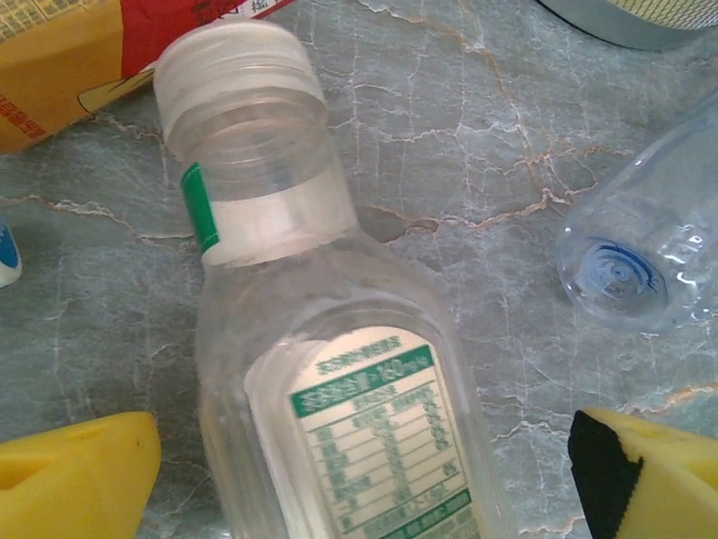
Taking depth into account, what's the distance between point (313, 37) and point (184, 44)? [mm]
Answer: 70 millimeters
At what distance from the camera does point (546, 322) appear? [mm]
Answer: 170 millimeters
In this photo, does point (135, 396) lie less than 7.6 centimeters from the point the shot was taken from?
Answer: No
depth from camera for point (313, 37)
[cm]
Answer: 15.3 centimeters
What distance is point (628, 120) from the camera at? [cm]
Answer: 20.3 centimeters
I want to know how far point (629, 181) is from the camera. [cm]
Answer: 14.9 centimeters
